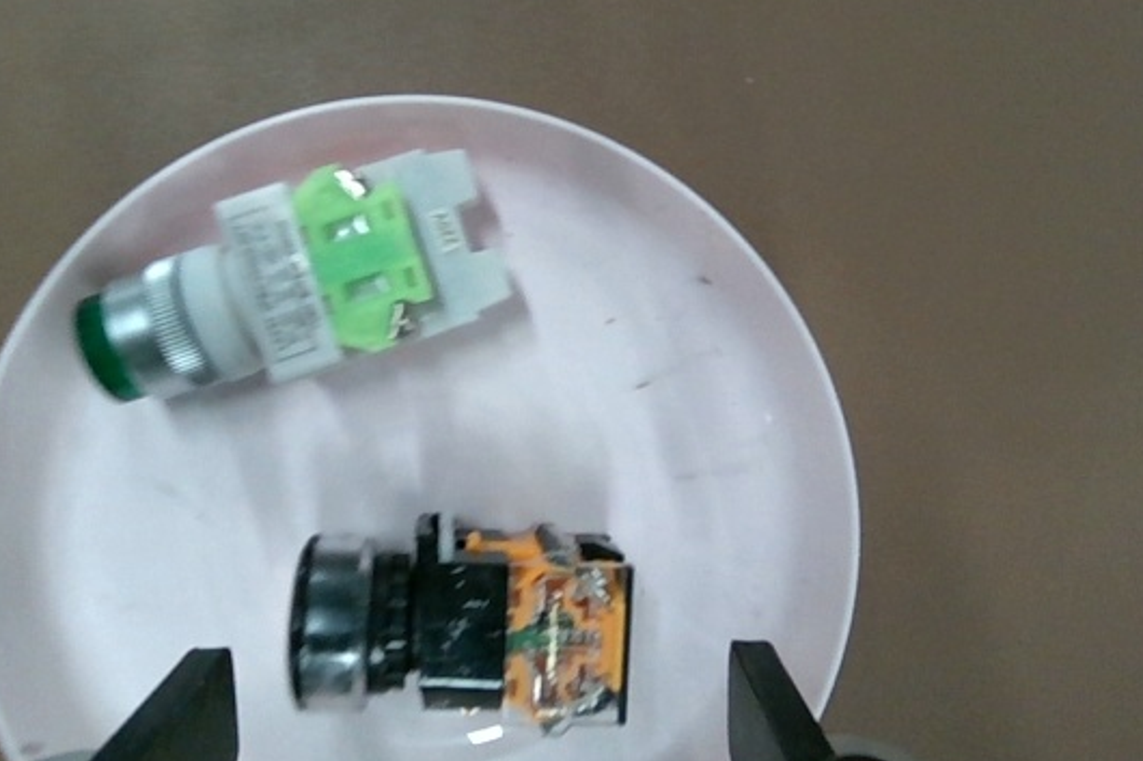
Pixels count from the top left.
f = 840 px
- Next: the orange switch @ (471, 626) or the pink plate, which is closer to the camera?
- the orange switch
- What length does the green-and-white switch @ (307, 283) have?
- about 76 millimeters
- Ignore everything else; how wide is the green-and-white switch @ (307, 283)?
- about 36 millimeters
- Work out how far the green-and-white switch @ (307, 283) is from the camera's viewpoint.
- about 158 millimeters
